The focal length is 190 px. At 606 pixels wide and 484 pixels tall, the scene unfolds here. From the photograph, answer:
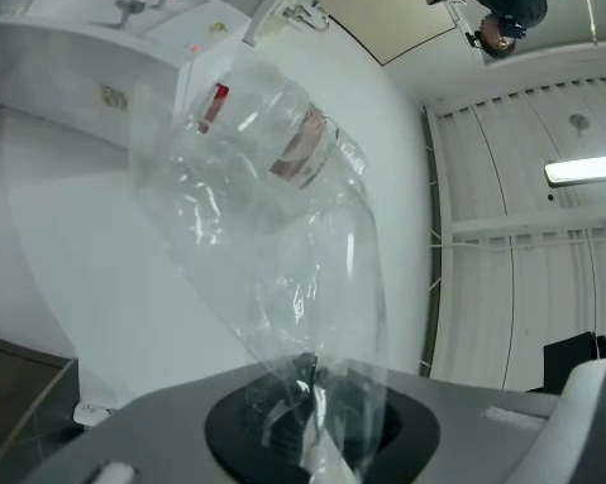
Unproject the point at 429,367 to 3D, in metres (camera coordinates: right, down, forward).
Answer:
(1.034, 1.011, 1.165)

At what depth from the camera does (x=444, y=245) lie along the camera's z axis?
143.8cm

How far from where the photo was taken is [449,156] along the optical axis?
1.782 meters

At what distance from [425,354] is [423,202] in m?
1.359

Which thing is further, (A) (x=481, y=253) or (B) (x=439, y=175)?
(B) (x=439, y=175)

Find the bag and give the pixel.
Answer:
(271,185)

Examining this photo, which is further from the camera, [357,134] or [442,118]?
[442,118]

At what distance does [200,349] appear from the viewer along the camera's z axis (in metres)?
0.409

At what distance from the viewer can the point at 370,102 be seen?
1213mm

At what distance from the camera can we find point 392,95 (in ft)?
5.236

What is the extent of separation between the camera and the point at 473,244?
1.315 m

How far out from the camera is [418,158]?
1672 mm

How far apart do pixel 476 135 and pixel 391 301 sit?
88.41 inches

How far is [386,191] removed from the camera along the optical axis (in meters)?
1.111

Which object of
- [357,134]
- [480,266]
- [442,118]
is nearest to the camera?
[357,134]

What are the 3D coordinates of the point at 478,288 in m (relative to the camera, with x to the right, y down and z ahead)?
(1.460, 0.353, 1.187)

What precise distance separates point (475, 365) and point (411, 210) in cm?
137.4

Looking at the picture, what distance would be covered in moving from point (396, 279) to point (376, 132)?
3.256 feet
